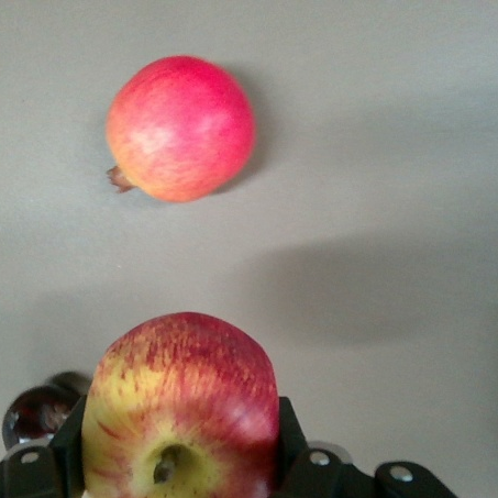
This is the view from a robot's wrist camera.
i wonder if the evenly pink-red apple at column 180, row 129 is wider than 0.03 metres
yes

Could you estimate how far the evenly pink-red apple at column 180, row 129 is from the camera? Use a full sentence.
Along the camera's viewing axis, the evenly pink-red apple at column 180, row 129 is 0.200 metres out.

